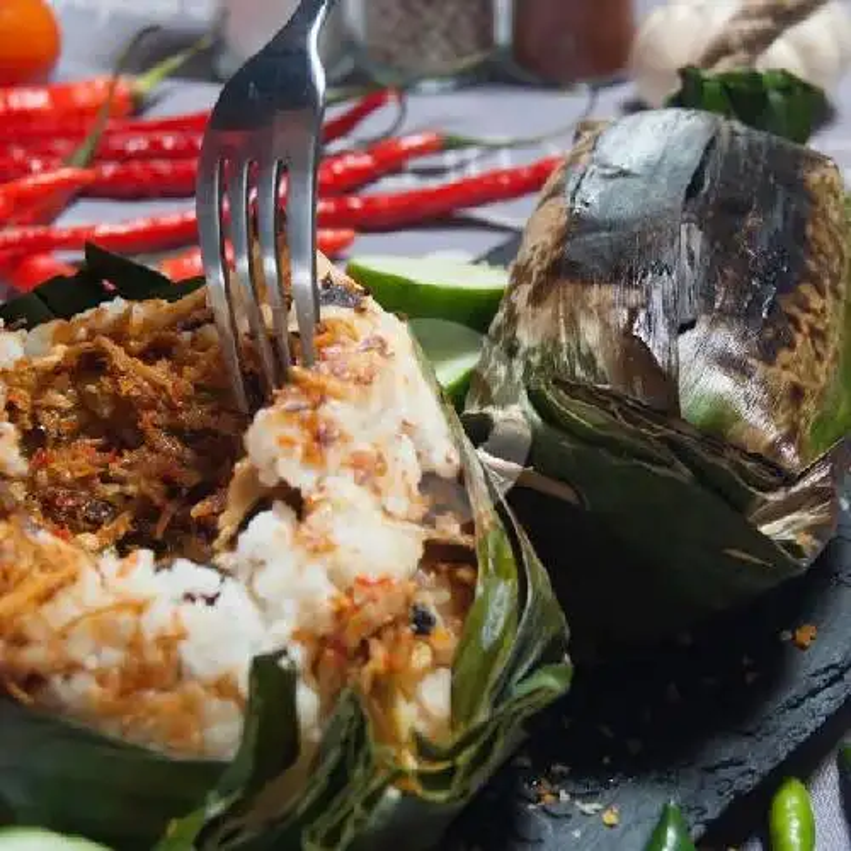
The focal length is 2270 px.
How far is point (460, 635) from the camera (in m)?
0.402
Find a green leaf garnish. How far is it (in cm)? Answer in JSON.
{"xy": [754, 99], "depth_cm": 59.7}
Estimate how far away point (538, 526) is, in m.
0.457
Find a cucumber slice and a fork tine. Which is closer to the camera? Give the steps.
Cucumber slice: at (433, 286), depth ≈ 52.0 cm
Fork tine: at (217, 268), depth ≈ 42.6 cm
Comparison: 42.6 < 52.0
Closer to the camera: fork tine
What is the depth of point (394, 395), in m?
0.417
